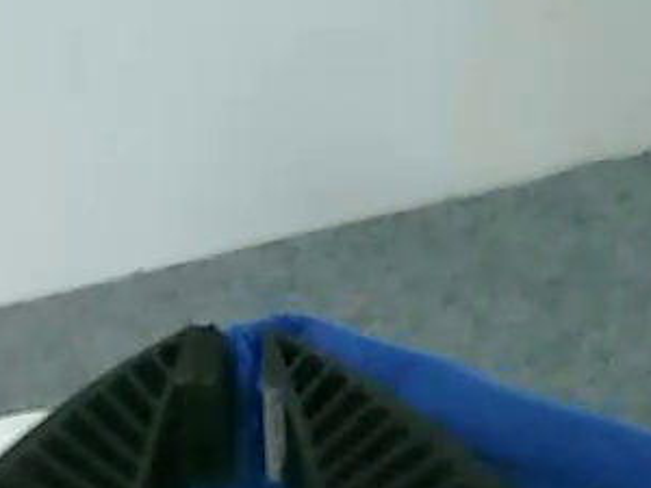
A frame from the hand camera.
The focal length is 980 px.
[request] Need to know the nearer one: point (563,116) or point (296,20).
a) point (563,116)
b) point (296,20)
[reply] b
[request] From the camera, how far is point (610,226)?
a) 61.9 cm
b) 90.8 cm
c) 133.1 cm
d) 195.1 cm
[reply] a
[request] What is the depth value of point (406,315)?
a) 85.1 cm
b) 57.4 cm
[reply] b
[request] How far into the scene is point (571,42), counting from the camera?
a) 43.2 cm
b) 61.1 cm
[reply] b
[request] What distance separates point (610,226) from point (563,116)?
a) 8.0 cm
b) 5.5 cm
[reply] a
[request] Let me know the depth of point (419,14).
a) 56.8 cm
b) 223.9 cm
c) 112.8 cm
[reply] a
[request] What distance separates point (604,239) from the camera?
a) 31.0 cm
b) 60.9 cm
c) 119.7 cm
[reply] b
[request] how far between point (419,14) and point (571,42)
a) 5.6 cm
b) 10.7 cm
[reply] b
